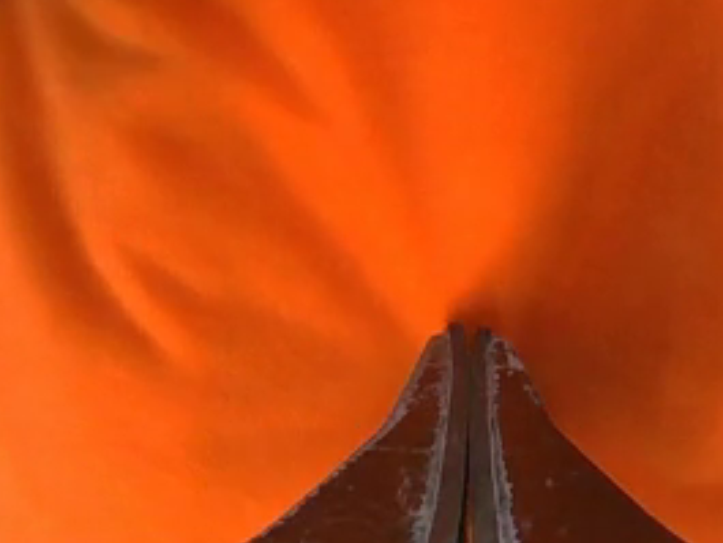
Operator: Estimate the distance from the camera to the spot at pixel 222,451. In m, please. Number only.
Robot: 0.154
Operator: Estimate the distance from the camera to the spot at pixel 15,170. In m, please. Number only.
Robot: 0.150
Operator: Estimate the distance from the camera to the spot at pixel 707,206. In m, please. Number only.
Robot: 0.133
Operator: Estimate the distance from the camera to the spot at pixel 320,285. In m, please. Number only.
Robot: 0.146
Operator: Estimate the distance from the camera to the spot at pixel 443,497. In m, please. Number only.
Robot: 0.091
